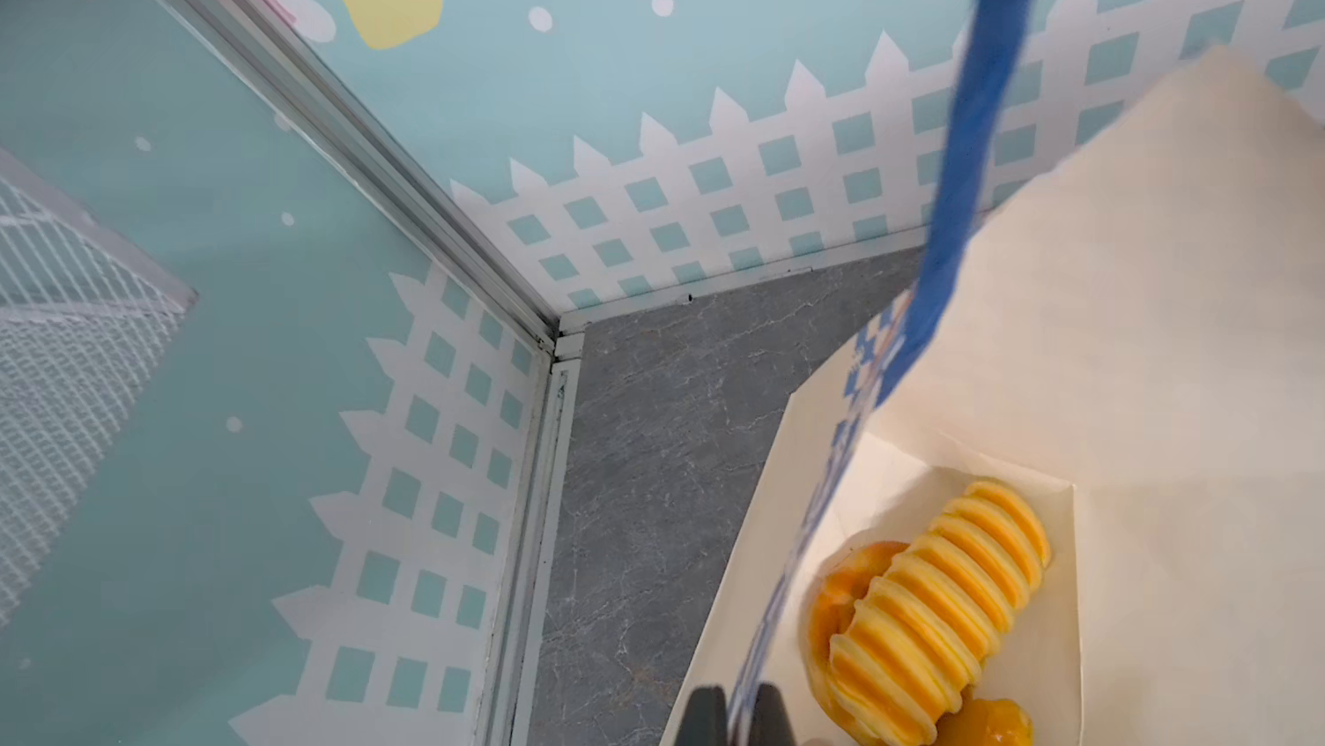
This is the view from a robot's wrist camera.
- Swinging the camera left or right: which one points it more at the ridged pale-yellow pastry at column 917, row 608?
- Right
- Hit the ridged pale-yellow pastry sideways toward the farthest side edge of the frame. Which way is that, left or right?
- Left
